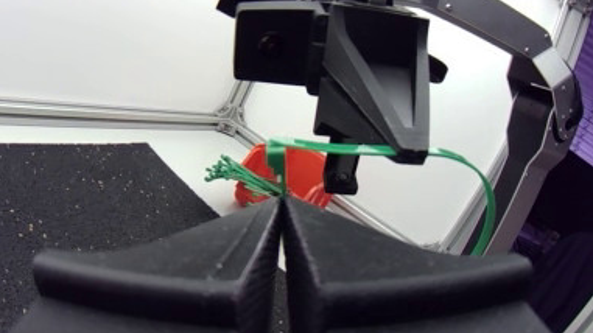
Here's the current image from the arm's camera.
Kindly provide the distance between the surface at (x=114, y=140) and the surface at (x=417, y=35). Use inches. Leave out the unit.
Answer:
26.1
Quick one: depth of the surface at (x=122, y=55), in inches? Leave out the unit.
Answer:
25.6
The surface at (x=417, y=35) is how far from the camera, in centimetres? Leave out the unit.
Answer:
14.9
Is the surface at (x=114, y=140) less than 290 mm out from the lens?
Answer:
No.
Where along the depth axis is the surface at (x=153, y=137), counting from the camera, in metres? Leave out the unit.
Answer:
0.755
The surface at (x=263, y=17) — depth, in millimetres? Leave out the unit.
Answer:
182
